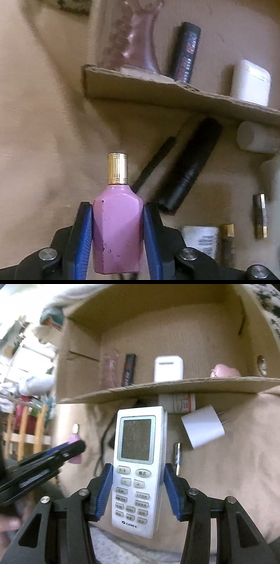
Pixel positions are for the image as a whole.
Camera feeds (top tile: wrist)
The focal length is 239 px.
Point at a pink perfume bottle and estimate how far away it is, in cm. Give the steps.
Location: (117, 231)
Opposite edges: (92, 213), (143, 214)
Span in the image = √((143 - 92)² + (214 - 213)²) = 51 px
Physical span ≈ 2.4 cm
Depth = focal length · physical span / span in the image = 239 · 2.4 / 51 = 11.2 cm
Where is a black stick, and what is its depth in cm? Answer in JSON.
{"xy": [192, 163], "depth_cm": 17.5}
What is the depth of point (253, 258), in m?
0.174
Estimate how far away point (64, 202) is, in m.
0.161
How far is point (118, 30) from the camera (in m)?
0.187
